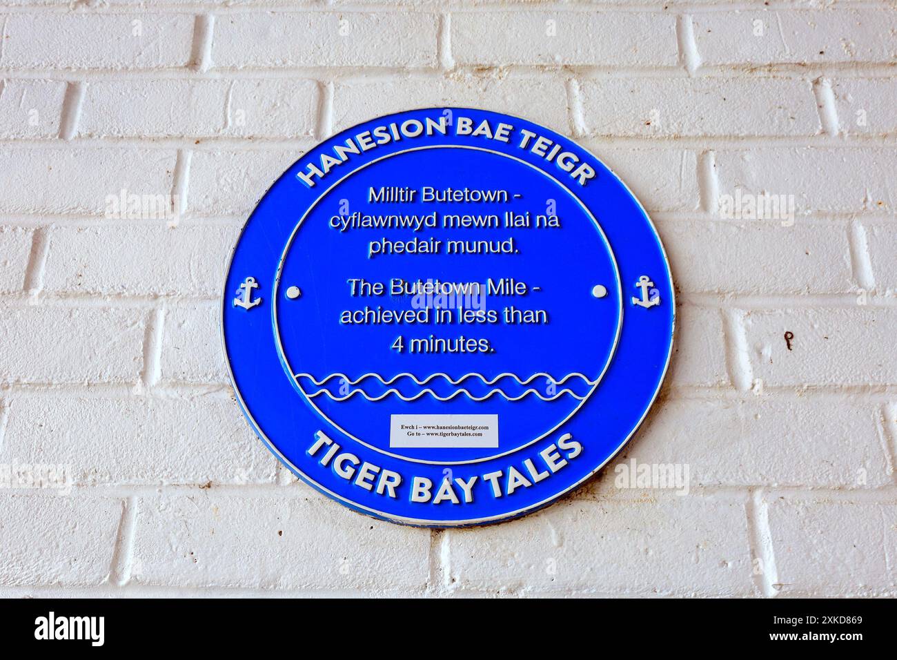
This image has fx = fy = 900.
the blue plaque seen at <448, 316> physical width: 0.332 metres.
depth to the brick seen at <610, 550>: 0.631 metres.
the small white label vs the brick seen at <610, 550> (larger): The brick.
